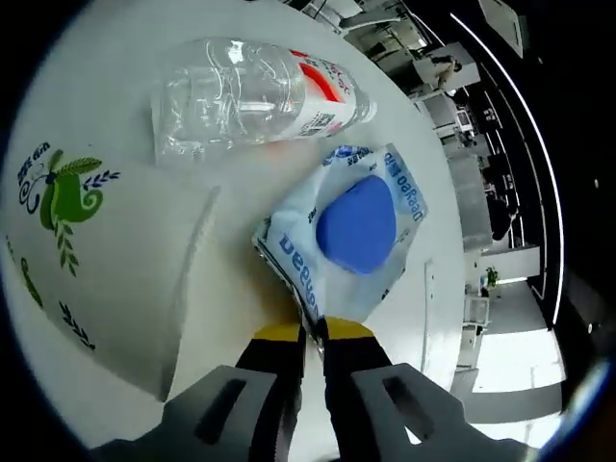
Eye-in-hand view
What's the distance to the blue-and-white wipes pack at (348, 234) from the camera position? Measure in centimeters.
14.8 cm

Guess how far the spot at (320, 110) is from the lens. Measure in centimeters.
9.8 cm

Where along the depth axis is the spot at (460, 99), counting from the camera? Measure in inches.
61.5 in

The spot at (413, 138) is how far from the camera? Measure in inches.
14.8 in

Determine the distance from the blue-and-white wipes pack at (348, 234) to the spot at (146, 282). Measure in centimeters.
13.2 cm

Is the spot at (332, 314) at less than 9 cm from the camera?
no

